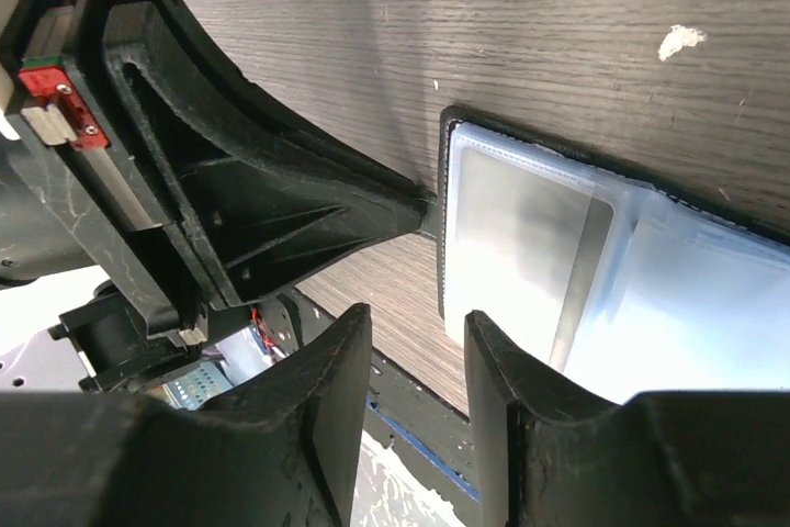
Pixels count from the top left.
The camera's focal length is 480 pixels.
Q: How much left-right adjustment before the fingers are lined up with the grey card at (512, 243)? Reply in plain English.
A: Lining my fingers up with the grey card at (512, 243) takes a sideways move of 3.2 centimetres to the right.
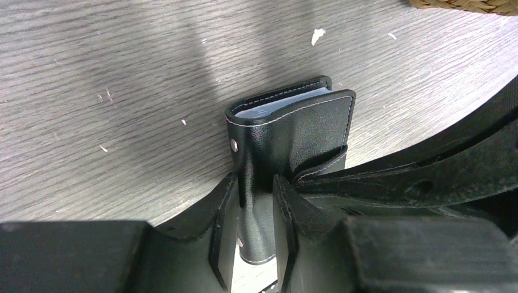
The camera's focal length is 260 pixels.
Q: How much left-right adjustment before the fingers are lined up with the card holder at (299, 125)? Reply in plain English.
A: Lining my fingers up with the card holder at (299, 125) takes a sideways move of 2.4 centimetres to the right.
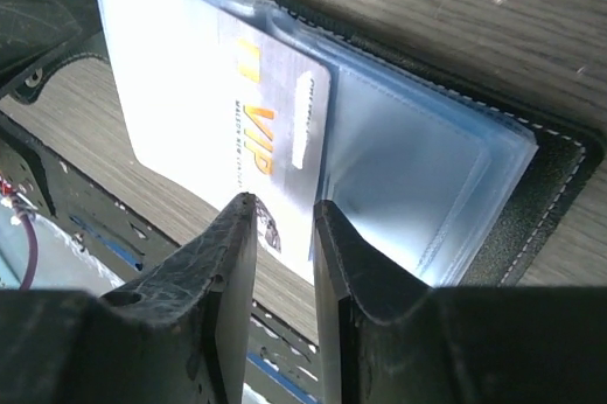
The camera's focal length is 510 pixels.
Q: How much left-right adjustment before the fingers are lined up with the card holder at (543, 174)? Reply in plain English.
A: Lining my fingers up with the card holder at (543, 174) takes a sideways move of 5.6 centimetres to the right.
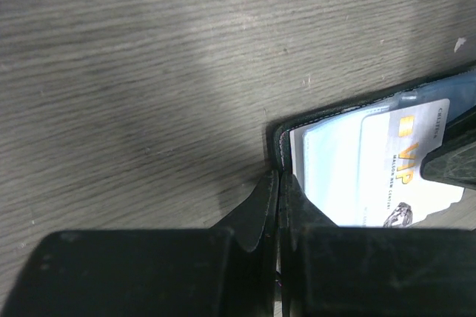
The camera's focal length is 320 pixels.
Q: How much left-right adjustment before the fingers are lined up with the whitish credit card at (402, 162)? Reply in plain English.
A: Lining my fingers up with the whitish credit card at (402, 162) takes a sideways move of 7.0 centimetres to the right.
